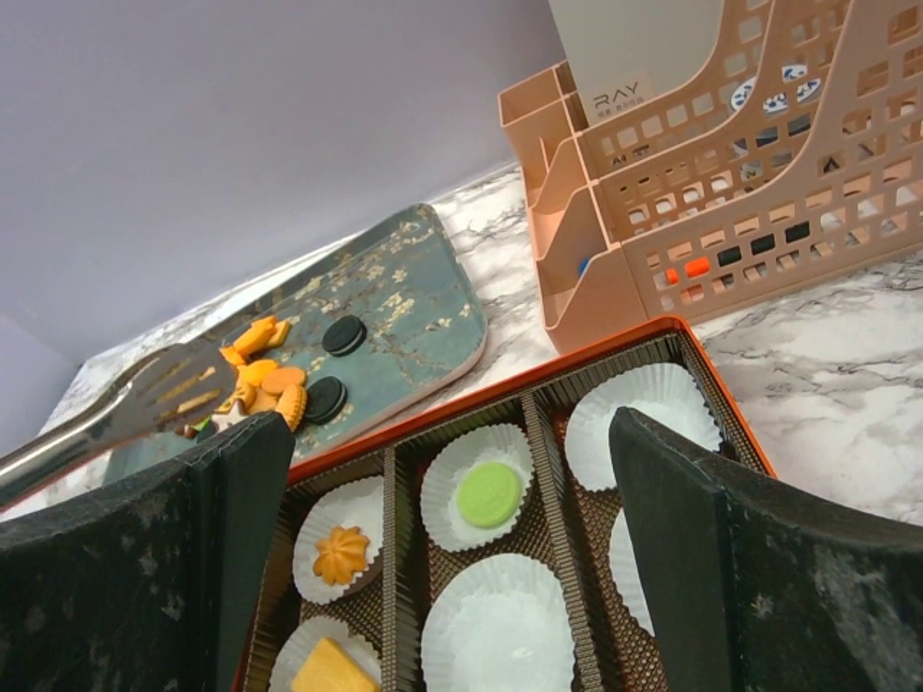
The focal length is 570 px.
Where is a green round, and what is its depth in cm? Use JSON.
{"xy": [492, 486], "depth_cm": 37.5}
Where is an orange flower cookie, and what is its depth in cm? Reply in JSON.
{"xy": [341, 561], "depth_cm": 38.7}
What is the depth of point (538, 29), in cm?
57.7
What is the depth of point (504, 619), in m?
0.320
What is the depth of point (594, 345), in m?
0.351
